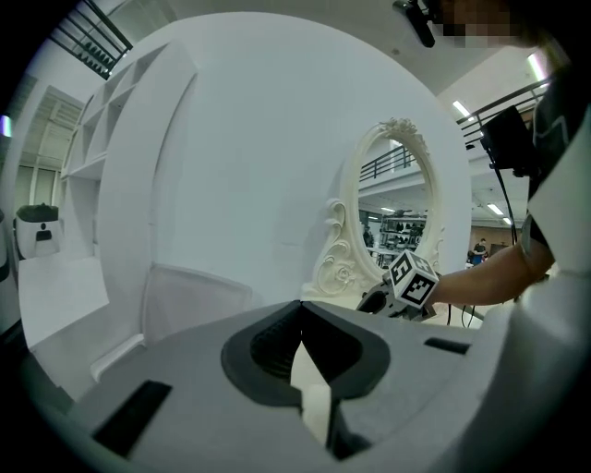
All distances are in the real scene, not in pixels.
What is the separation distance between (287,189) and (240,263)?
1.065ft

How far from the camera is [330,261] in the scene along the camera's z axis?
1.464 ft

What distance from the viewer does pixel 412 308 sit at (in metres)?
0.204

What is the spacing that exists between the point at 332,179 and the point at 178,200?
24.18 inches

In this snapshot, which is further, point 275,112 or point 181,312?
point 275,112

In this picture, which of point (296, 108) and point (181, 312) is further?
point (296, 108)

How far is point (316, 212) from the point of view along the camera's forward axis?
1.643 ft

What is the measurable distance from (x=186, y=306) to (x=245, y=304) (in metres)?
0.229

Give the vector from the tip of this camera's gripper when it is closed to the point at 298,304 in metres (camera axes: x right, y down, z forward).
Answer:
(-0.007, 0.001, -0.010)

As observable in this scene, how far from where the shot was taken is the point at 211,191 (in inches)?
18.19

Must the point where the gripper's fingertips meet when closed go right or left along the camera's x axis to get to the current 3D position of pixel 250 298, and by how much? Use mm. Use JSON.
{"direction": "left", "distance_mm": 162}

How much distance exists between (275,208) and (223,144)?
0.334 metres

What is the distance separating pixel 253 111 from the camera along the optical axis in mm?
443

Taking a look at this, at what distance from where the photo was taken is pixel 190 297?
0.397 m

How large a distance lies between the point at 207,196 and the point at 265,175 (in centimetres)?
23.5

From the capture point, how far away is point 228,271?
49.3 cm

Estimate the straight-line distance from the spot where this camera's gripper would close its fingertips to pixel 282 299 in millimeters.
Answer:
470

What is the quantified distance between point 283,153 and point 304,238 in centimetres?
32.6

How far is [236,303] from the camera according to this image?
41.1 cm

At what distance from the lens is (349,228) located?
17.06 inches

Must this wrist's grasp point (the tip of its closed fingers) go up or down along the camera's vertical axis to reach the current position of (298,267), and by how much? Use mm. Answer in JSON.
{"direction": "down", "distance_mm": 73}

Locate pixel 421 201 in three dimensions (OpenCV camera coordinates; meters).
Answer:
(0.620, -0.162, 0.552)

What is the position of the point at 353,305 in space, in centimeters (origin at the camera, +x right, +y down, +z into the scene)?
(20.0, 25.8, 45.1)

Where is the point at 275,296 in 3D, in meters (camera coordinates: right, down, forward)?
(-0.087, 0.246, 0.520)
